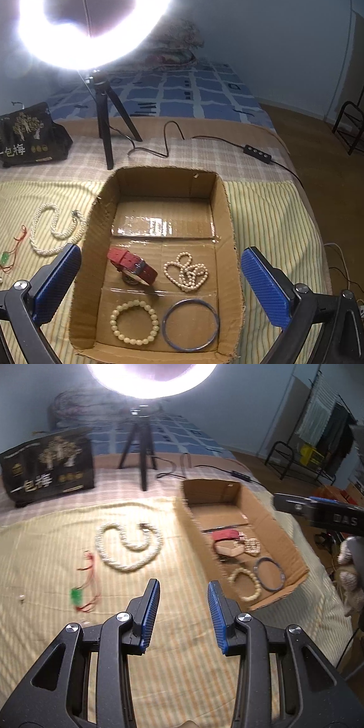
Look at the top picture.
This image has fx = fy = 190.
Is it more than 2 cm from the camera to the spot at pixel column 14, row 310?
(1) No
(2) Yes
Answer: (2) Yes
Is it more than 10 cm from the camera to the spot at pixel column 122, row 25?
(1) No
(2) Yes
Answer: (2) Yes
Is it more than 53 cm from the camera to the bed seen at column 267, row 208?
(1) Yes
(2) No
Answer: (2) No
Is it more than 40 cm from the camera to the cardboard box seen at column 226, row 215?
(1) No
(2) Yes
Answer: (1) No
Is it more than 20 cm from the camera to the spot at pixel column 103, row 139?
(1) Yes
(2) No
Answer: (1) Yes
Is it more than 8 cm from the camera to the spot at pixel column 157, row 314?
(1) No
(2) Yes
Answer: (2) Yes
